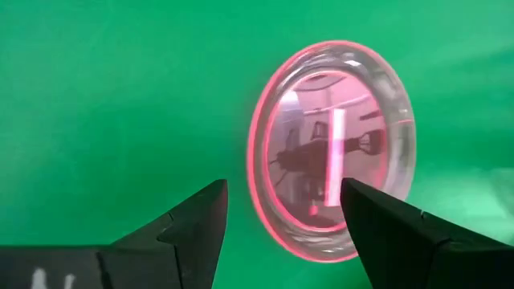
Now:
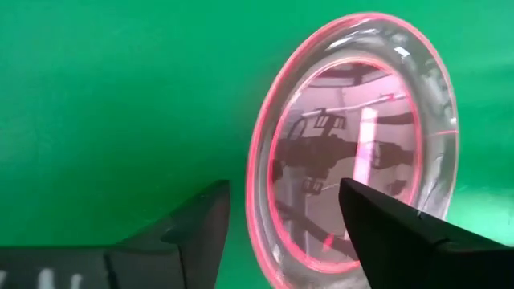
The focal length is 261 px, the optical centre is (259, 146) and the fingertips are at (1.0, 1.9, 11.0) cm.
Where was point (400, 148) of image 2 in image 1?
[369, 136]
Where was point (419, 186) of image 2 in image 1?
[386, 169]
